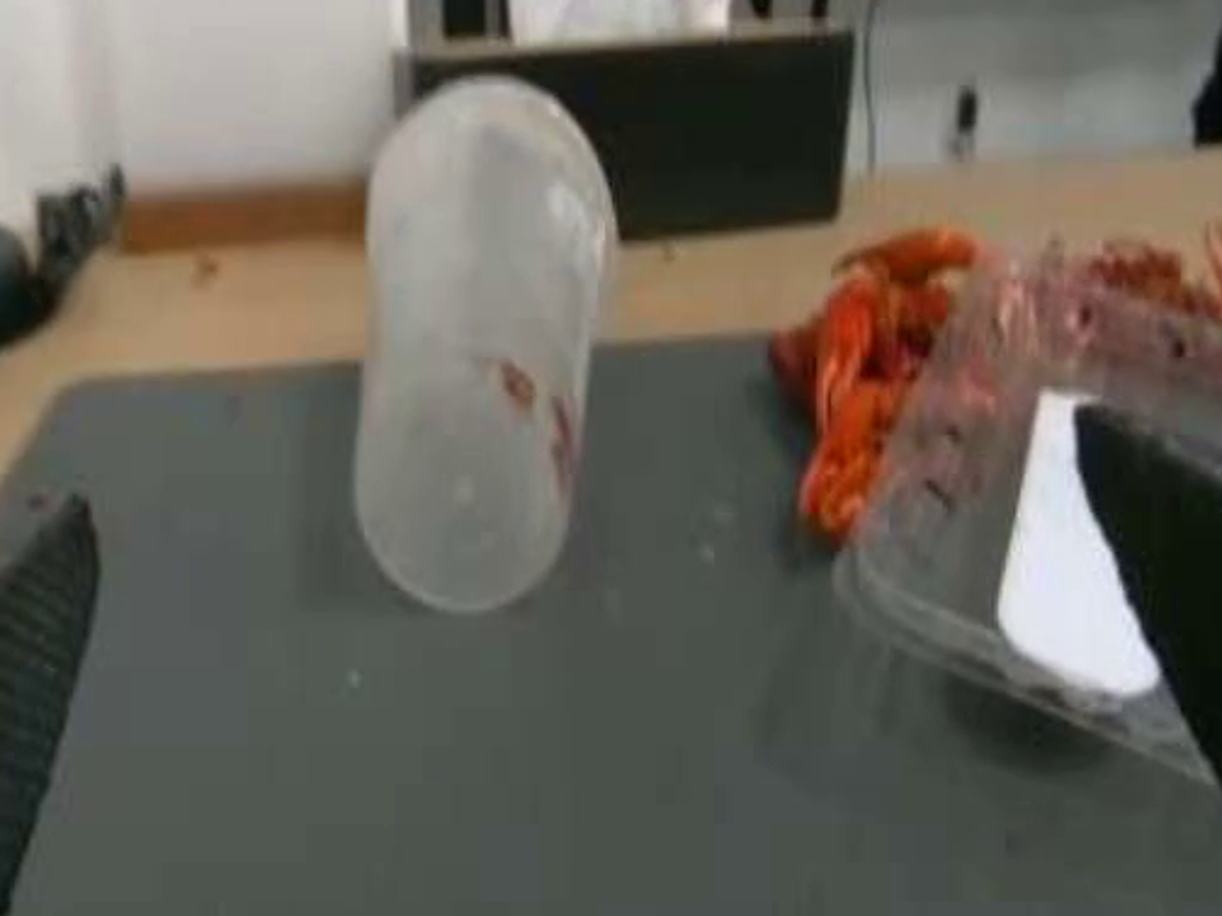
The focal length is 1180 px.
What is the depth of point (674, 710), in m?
0.289
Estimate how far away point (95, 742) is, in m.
0.288
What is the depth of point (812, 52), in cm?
60.1
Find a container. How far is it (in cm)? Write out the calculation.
Position in the image: (494, 234)
Edges: (368, 339), (589, 350)
Span in pixels = sqrt((589 - 368)^2 + (350 - 339)^2) = 221 px
Actual span ≈ 6.1 cm
Distance = focal length * actual span / span in pixels = 1180 * 6.1 / 221 = 32.6 cm
